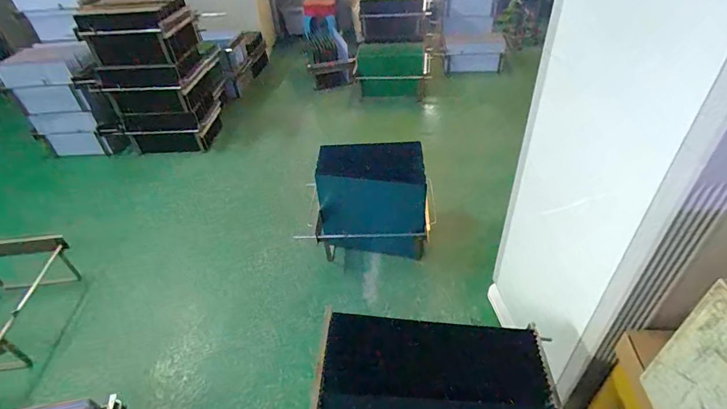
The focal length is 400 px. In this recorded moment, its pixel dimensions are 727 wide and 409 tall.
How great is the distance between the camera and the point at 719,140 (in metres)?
0.65

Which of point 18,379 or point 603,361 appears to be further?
point 18,379

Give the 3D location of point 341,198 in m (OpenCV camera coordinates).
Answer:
(-0.099, -0.028, 1.827)

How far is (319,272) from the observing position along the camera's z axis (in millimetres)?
1872

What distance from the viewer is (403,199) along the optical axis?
1.80m

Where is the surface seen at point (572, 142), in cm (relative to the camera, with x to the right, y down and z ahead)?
(66.1, -19.7, 126.5)

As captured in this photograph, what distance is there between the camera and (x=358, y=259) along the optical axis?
6.089 feet

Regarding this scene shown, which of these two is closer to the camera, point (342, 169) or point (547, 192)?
point (547, 192)

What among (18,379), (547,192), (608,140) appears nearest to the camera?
(608,140)

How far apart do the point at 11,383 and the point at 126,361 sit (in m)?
0.43

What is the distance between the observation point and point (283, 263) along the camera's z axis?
1938 mm

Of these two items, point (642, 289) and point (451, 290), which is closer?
point (642, 289)

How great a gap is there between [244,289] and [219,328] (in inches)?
8.50

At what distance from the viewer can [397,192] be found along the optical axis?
5.899ft

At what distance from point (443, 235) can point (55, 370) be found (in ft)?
5.73

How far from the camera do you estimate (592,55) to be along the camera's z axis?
107.3cm

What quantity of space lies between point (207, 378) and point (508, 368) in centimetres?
118.0

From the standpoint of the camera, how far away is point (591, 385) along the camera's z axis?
1157 mm

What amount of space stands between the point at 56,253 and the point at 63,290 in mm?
188

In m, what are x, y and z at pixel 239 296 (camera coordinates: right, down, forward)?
(-0.587, 0.434, 1.892)

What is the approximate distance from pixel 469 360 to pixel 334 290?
91.5 cm

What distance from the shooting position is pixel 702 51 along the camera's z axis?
0.97 meters

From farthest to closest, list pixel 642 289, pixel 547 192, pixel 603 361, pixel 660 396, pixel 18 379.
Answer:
pixel 18 379 → pixel 547 192 → pixel 603 361 → pixel 642 289 → pixel 660 396
